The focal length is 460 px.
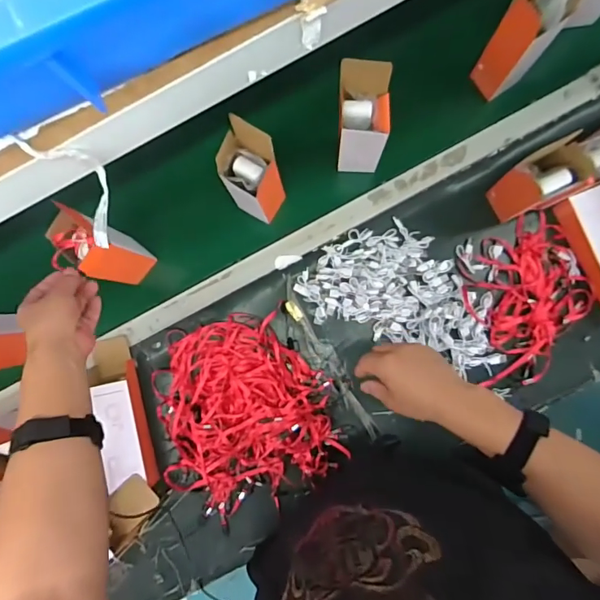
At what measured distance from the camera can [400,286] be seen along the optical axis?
2.486ft

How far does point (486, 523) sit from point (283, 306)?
0.439m

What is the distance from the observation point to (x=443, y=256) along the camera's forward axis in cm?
77.2

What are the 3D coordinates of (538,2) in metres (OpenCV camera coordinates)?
(0.306, -0.382, 0.589)

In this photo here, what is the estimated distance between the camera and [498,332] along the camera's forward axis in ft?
2.447

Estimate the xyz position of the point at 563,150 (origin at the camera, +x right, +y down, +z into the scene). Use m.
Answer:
(0.338, -0.192, 0.592)

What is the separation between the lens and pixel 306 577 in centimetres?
35.9

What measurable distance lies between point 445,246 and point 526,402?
283mm

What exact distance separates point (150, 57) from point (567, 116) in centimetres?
80.4

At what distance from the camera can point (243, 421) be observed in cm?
74.6

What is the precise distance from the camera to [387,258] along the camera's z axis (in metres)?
0.761

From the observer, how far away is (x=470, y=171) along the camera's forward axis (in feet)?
2.559

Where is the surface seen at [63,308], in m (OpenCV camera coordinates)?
(-0.272, 0.010, 0.530)

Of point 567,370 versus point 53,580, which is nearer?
point 53,580

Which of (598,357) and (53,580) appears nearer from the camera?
(53,580)

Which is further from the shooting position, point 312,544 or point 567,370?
point 567,370

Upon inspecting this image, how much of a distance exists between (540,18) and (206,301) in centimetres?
63.3

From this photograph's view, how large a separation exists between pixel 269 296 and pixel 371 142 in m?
0.298

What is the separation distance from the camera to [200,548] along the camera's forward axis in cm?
75.7

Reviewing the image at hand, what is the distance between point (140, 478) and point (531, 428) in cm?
56.7

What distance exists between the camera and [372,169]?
760mm
